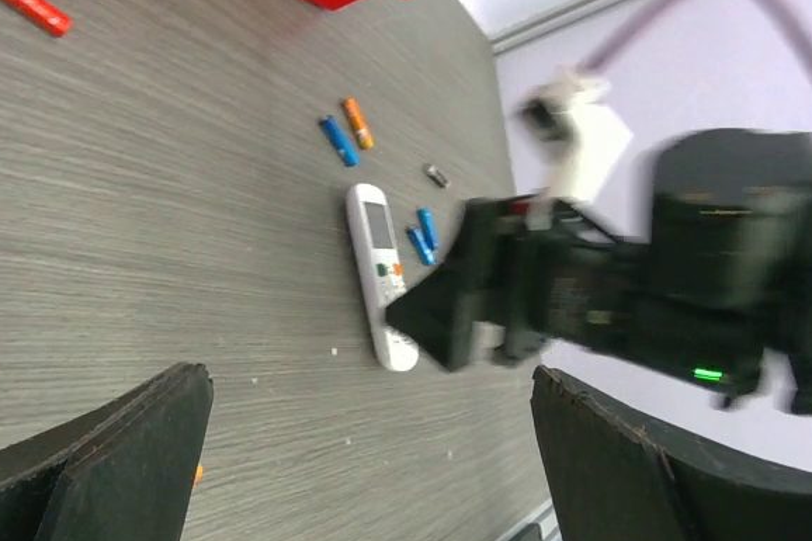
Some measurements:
- How much left-right adjustment before the fingers are lined up with the red-orange battery @ (351, 111) (centimetres)? Leave out the unit. Use signs: + is right.
= -2.0
- How much space is there between your fingertips and the remote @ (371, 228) (centimetres)? Leave out the unit.
= 27.5
- Checking: how far is the red-orange battery @ (351, 111) from my camera right now (centimetres)? Leave out the unit.
= 44.6
